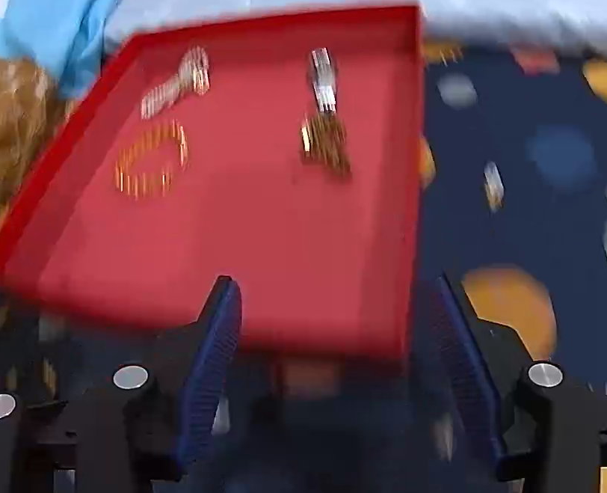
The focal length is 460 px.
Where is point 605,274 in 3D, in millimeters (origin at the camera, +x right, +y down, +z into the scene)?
(149, 20, 196)

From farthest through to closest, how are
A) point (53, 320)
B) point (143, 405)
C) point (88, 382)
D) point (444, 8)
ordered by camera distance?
point (444, 8) > point (53, 320) > point (88, 382) > point (143, 405)

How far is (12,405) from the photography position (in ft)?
0.233

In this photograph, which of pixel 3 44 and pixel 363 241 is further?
pixel 3 44

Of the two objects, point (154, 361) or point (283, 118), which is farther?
point (283, 118)

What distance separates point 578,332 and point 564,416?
0.147 metres

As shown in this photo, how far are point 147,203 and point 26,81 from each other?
20.5cm

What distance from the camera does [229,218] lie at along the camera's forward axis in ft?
0.897

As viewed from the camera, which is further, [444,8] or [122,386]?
[444,8]

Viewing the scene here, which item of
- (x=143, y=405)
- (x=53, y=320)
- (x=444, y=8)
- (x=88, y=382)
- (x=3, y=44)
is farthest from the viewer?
(x=3, y=44)

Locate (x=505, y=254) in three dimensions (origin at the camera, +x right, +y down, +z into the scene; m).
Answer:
(0.101, 0.006, 0.218)

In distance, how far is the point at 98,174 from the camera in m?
0.325

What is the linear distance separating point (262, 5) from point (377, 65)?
11.0cm

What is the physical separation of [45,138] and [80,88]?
66 mm

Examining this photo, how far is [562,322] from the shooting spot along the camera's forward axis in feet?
0.627

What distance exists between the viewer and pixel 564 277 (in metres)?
0.202

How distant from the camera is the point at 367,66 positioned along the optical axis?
1.058 ft

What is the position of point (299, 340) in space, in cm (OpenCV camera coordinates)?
(-0.2, 3.4, 16.8)

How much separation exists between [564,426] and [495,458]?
12 mm

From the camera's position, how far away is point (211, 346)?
0.316ft

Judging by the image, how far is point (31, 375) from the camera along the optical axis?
24.0cm

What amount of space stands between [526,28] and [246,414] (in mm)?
304

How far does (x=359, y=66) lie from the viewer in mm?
325
